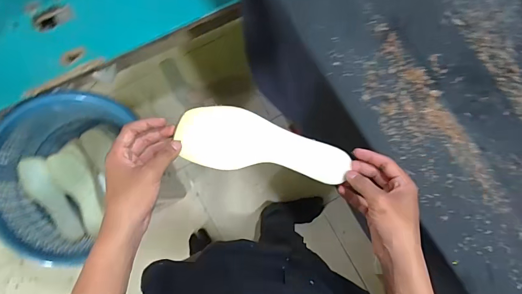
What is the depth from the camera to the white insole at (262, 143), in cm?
47.8
